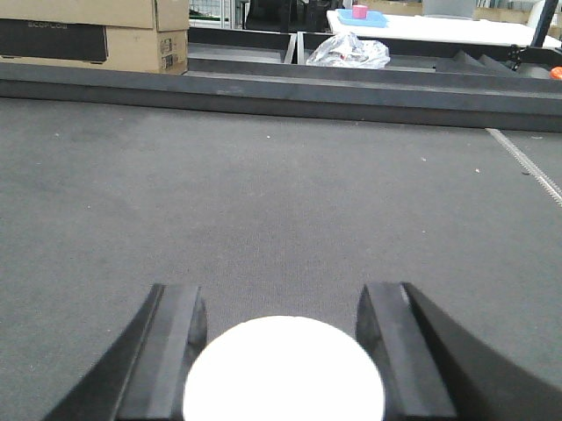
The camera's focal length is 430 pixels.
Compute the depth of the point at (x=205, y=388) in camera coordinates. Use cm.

8.4 centimetres

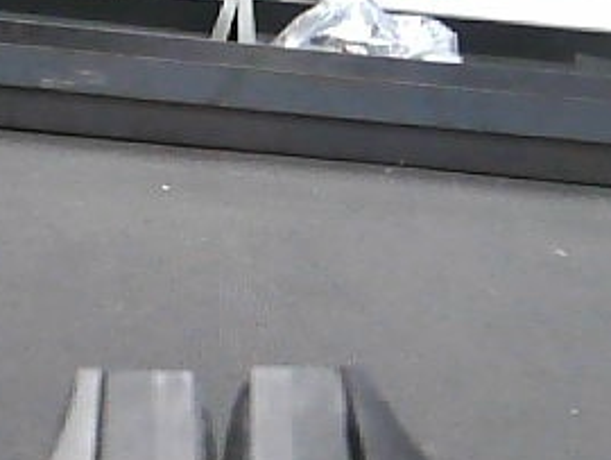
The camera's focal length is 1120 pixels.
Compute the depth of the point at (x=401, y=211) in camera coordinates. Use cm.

90.9 centimetres

